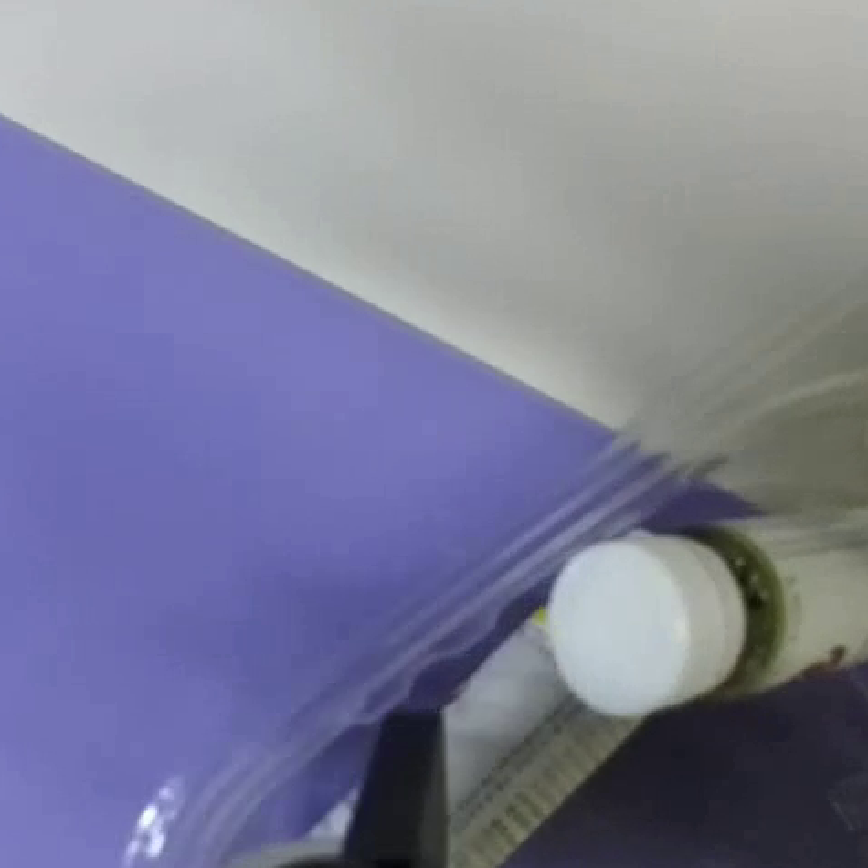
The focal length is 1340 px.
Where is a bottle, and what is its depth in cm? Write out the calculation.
Position in the image: (711, 613)
Edges: (740, 521), (772, 686)
Size in pixels = sqrt((772 - 740)^2 + (686 - 521)^2) = 168 px
Actual size: about 2.1 cm
Depth = focal length * actual size / size in pixels = 1340 * 2.1 / 168 = 16.8 cm
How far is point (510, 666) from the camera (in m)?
0.200
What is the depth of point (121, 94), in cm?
20.1
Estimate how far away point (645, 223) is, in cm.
22.0
